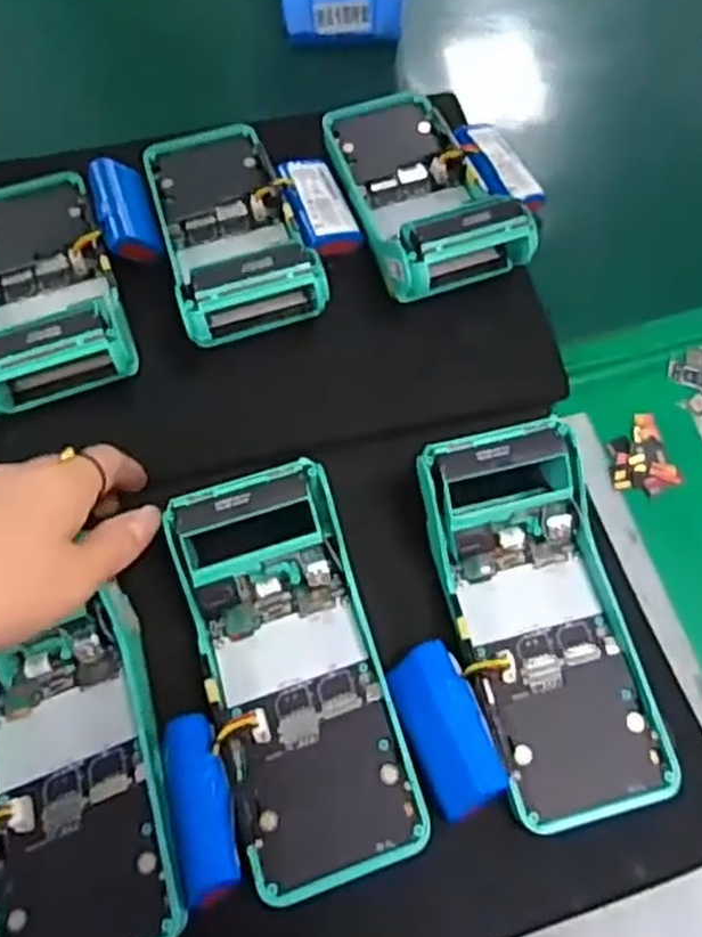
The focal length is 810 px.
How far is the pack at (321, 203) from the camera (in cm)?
49.6
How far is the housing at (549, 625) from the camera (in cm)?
37.3
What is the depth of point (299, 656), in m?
0.335
